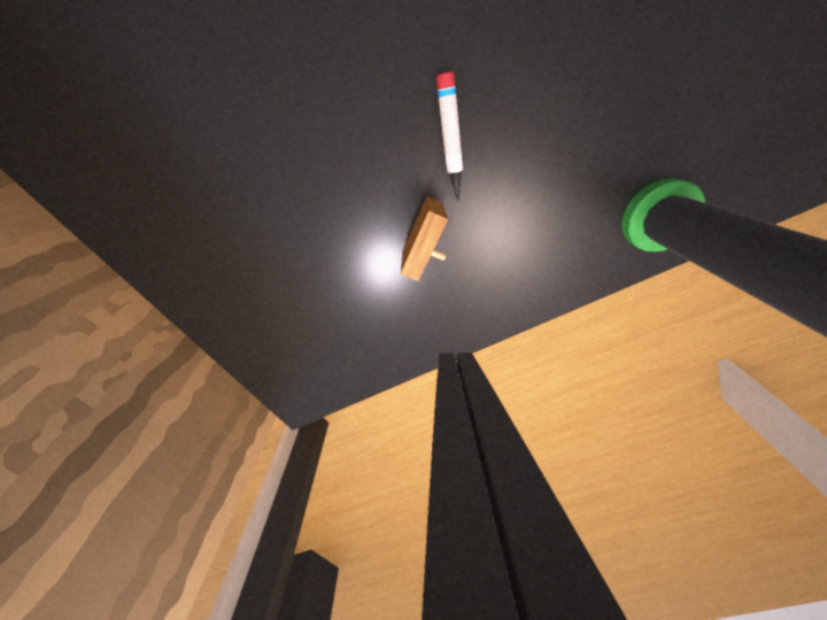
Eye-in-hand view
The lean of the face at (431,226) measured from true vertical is 89°.
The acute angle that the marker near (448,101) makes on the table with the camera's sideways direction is 80°.
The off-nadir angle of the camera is 31°.
